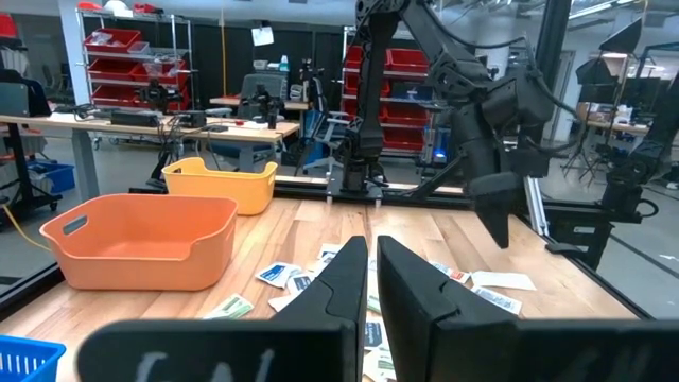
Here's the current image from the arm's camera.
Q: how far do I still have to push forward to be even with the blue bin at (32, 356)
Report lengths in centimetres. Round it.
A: roughly 10 cm
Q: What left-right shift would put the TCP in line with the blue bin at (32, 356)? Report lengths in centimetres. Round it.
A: 24 cm to the left
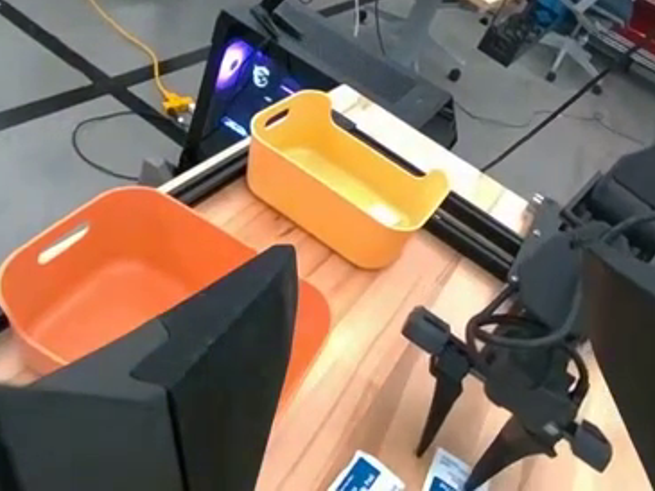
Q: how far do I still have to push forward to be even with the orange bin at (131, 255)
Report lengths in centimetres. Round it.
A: roughly 33 cm
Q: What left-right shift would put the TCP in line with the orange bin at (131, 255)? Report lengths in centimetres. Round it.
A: 23 cm to the left
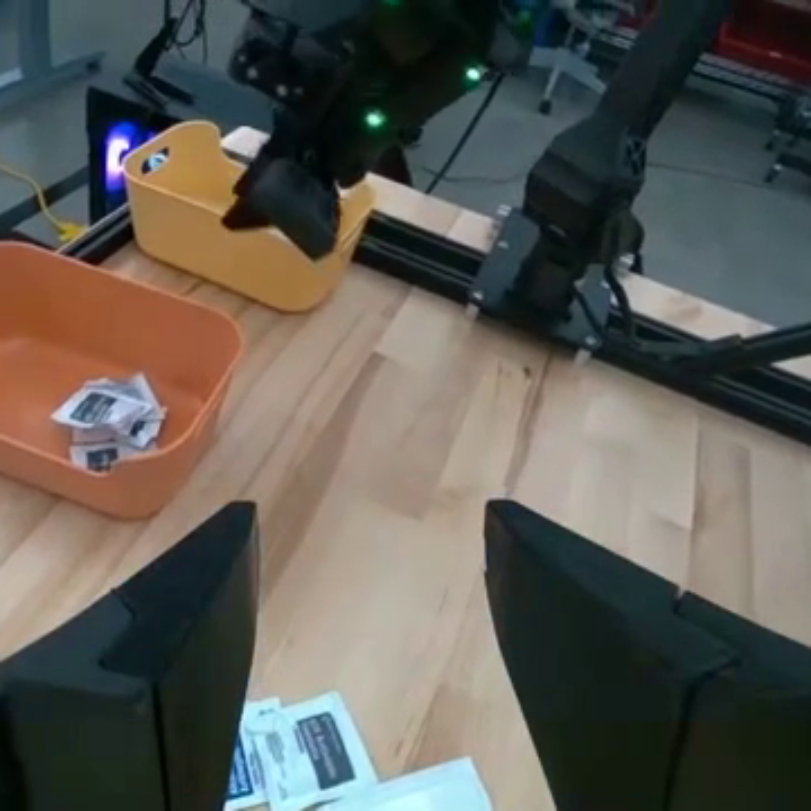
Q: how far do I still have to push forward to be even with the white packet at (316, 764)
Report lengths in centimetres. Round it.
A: roughly 19 cm
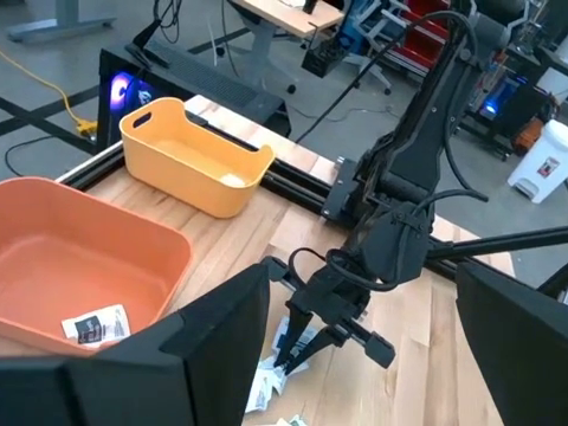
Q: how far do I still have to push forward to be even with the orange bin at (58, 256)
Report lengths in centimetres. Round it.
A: roughly 29 cm
